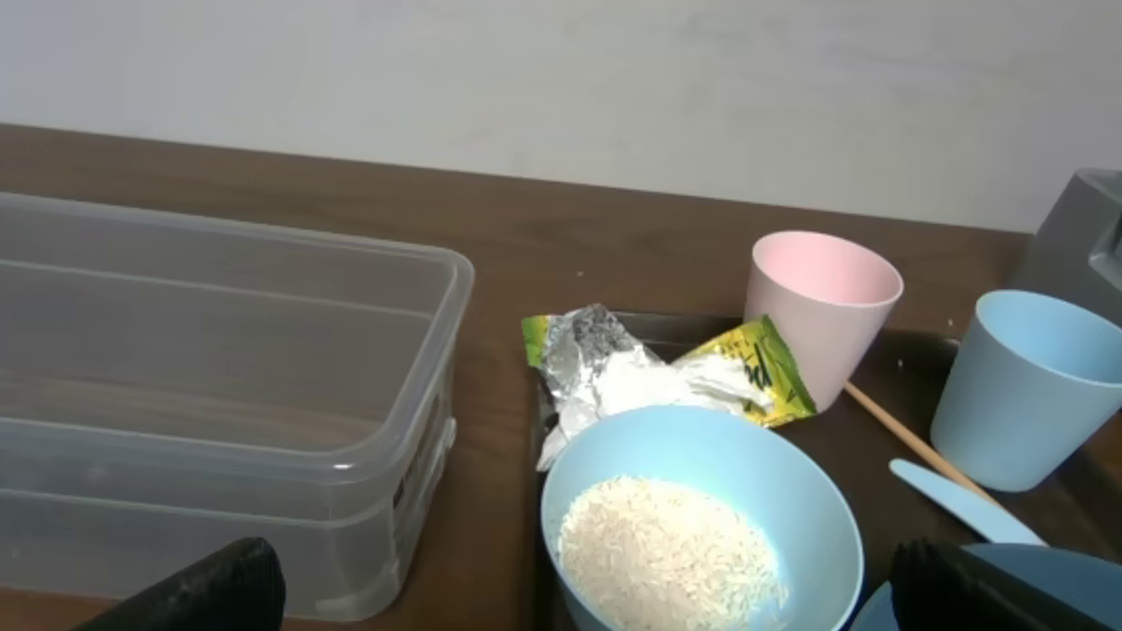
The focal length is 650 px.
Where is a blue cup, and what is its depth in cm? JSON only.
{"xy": [1037, 384], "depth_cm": 28.5}
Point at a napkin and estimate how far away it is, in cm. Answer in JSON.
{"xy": [627, 384], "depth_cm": 32.3}
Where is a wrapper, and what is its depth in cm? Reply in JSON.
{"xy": [747, 368], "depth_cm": 33.6}
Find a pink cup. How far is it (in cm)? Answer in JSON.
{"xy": [821, 312], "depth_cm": 31.1}
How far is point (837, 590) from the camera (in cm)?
22.7
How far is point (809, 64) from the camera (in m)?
0.547
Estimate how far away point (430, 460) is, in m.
0.272
